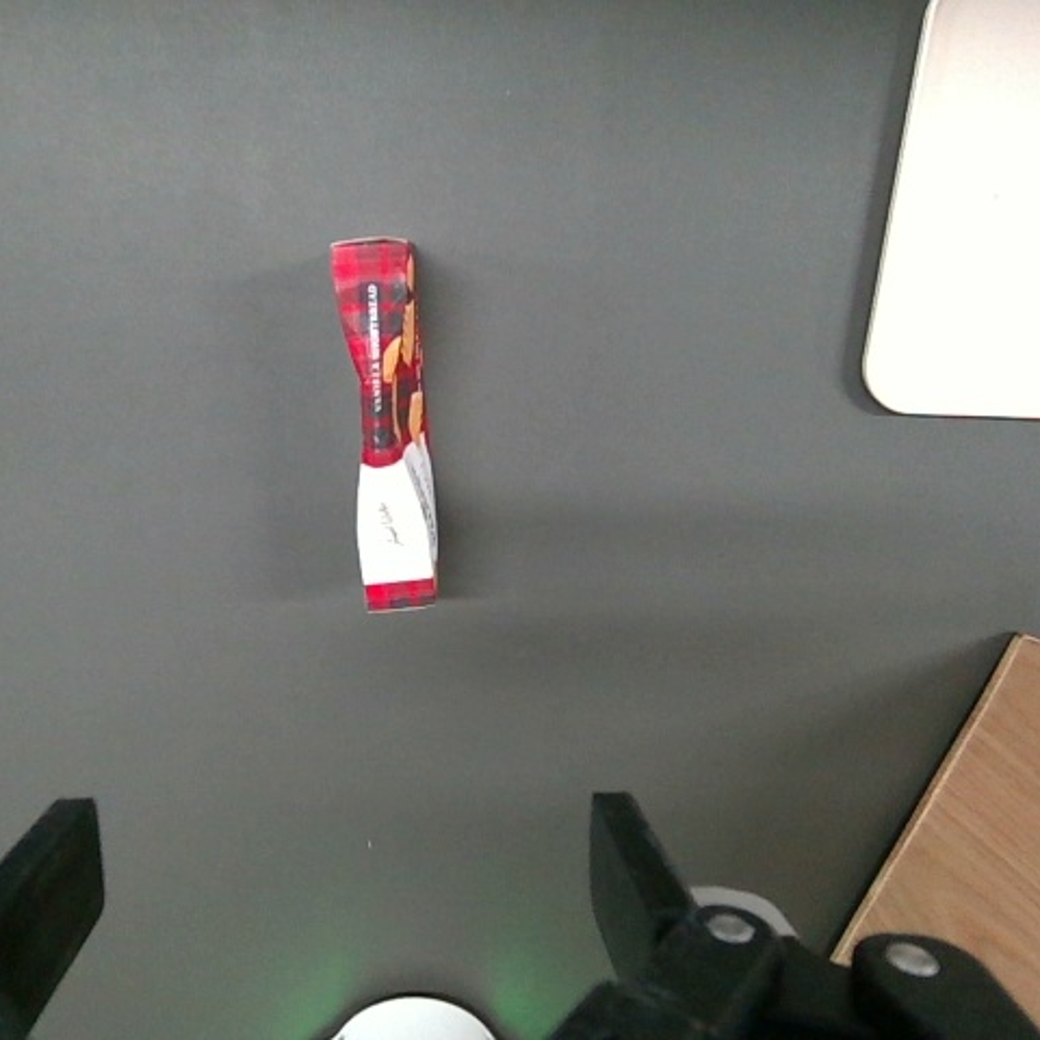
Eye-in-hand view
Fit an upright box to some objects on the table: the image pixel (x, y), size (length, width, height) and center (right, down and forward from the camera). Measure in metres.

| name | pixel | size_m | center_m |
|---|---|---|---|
| red snack packet | [373, 280] | [0.217, 0.046, 0.107] | [-0.079, -0.055, 0.511] |

